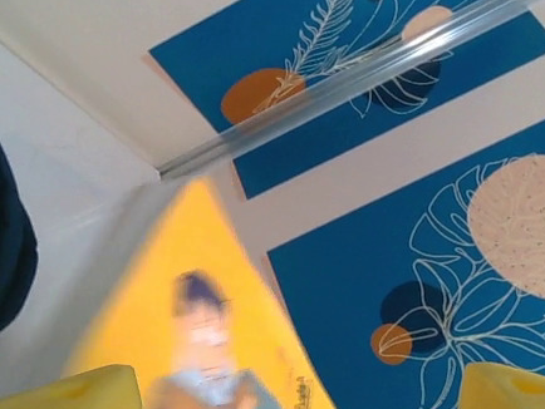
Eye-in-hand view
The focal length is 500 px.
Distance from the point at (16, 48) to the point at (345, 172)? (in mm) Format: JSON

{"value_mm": 538}

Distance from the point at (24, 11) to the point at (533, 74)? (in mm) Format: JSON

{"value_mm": 789}

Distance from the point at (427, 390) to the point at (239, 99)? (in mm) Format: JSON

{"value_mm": 570}

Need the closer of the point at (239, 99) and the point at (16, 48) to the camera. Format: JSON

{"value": "point at (16, 48)"}

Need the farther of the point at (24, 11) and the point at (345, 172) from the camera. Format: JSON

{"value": "point at (345, 172)"}

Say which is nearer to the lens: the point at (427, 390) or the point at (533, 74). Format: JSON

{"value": "point at (427, 390)"}

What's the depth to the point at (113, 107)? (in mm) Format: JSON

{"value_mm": 803}

